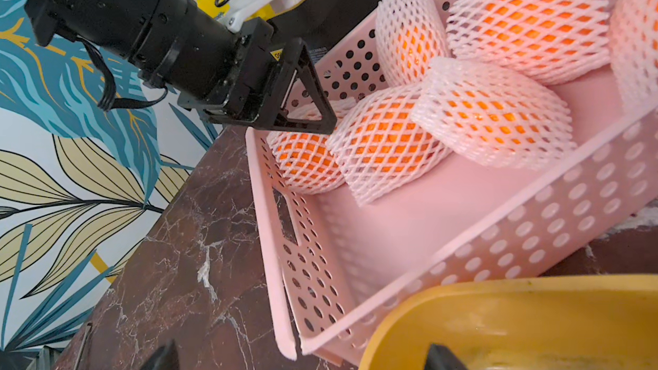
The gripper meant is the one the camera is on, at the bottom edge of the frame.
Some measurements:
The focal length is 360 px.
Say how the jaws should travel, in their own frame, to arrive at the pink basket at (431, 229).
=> right: 100 millimeters, down: 76 millimeters, forward: 158 millimeters
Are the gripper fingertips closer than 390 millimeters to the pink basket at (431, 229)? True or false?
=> true
